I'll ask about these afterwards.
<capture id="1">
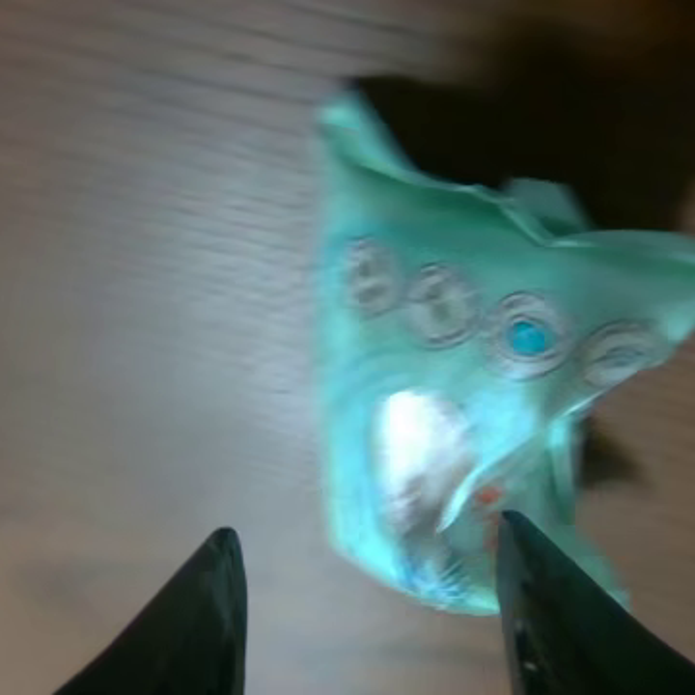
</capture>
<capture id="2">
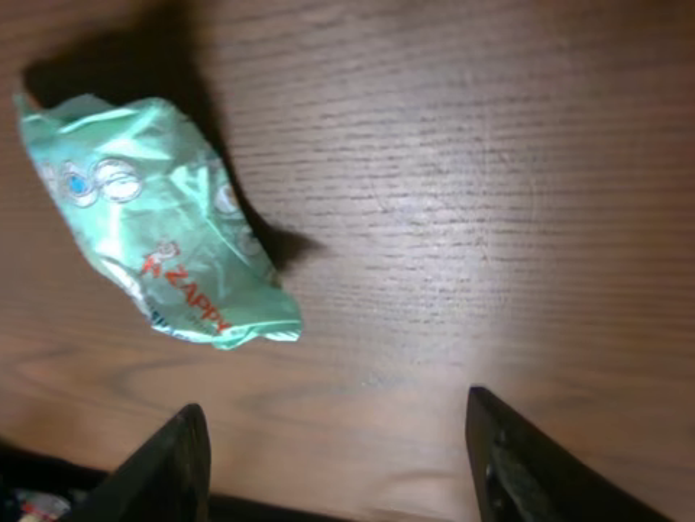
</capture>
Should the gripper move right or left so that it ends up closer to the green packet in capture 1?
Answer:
Right
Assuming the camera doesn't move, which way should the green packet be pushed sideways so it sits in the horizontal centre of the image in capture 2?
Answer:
Right
